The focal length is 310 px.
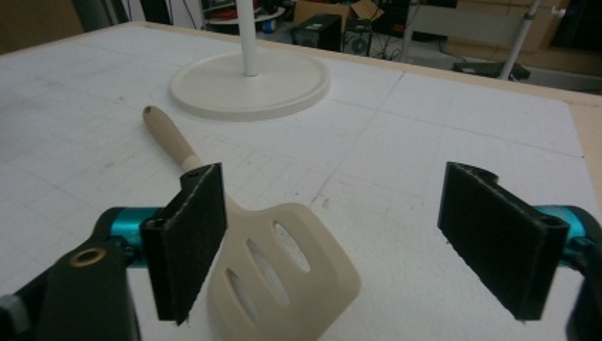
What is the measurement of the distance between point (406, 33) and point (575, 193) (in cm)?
193.6

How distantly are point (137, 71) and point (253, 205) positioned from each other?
34.6 centimetres

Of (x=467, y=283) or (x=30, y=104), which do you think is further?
(x=30, y=104)

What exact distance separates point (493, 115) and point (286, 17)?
3.205 m

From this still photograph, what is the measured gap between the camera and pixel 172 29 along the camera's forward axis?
64.0 cm

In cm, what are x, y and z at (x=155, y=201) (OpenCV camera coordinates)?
(-11.4, 2.4, 24.2)

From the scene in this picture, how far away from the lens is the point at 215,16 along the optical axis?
2.767m

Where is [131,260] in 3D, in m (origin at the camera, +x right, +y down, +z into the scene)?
(-0.039, 0.021, 0.071)

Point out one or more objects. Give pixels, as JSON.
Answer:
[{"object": "spatula blade", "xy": [280, 274]}]

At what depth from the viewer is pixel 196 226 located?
0.079 meters

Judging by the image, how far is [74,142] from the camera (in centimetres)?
30.8

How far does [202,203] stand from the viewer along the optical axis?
84 mm

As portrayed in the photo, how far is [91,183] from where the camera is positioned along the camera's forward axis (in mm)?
258

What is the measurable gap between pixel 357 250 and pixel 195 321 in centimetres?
10.6

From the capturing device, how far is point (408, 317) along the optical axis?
169 mm

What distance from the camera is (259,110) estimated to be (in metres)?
0.333

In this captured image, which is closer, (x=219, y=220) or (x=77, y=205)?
(x=219, y=220)
